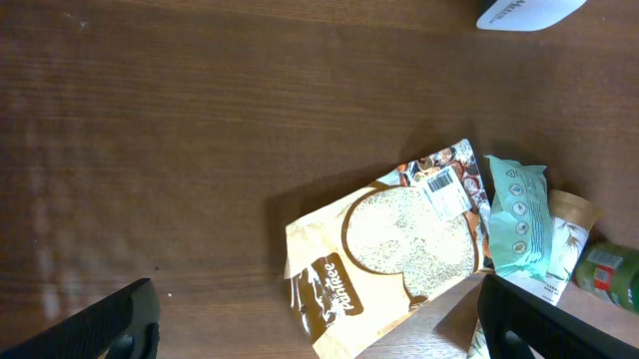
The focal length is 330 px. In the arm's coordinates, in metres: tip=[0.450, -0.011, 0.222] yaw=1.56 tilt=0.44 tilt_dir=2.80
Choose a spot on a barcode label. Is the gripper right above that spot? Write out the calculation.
Barcode label: pixel (437, 182)
Going straight down, the gripper lands at: (283, 205)
Error right in the image ≈ 0.156 m
Error up in the image ≈ 0.025 m
Image right, in the arm's axes = (cos(yaw), sin(yaw)) = (cos(1.56), sin(1.56)) = (0.011, 1.000)
Image up, in the arm's axes = (-sin(yaw), cos(yaw)) = (-1.000, 0.011)
Move = error right × image right + error up × image up = 0.156 × (0.011, 1.000) + 0.025 × (-1.000, 0.011) = (-0.023, 0.156) m
New position = tip + move = (0.450, -0.011) + (-0.023, 0.156) = (0.427, 0.145) m
Length of the move = √((-0.023)² + 0.156²) = 0.158 m
Lined up (within 0.02 m)? 0.158 ≥ 0.02, so no
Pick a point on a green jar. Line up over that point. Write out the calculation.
Green jar: pixel (606, 270)
Going straight down, the gripper lands at: (283, 205)
Error right in the image ≈ 0.320 m
Error up in the image ≈ -0.061 m
Image right, in the arm's axes = (cos(yaw), sin(yaw)) = (cos(1.56), sin(1.56)) = (0.011, 1.000)
Image up, in the arm's axes = (-sin(yaw), cos(yaw)) = (-1.000, 0.011)
Move = error right × image right + error up × image up = 0.320 × (0.011, 1.000) + (-0.061) × (-1.000, 0.011) = (0.065, 0.319) m
New position = tip + move = (0.450, -0.011) + (0.065, 0.319) = (0.515, 0.308) m
Length of the move = √(0.065² + 0.319²) = 0.326 m
Lined up already (within 0.02 m)? 0.326 ≥ 0.02, so no
